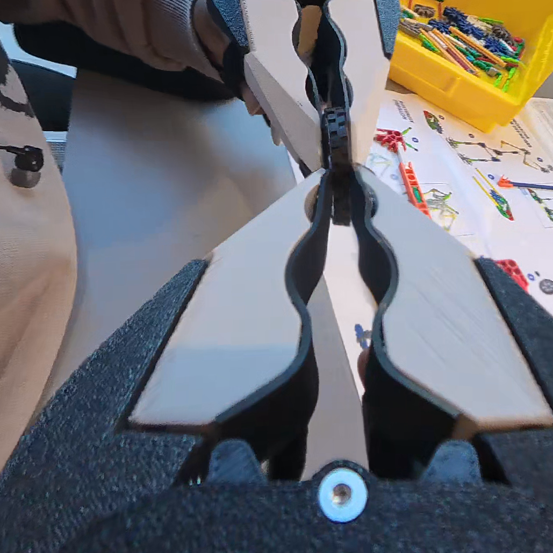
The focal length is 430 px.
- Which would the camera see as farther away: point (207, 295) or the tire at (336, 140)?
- The tire at (336, 140).
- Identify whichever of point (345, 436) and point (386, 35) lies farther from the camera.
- Point (345, 436).
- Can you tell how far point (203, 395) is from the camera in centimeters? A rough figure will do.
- Approx. 7 cm.
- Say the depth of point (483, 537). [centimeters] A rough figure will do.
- Approx. 5 cm.
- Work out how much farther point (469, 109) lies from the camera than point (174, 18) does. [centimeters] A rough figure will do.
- Approx. 11 cm.
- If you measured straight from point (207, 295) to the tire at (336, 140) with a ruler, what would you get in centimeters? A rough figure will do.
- Approx. 9 cm.
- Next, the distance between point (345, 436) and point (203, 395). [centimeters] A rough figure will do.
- Approx. 18 cm.
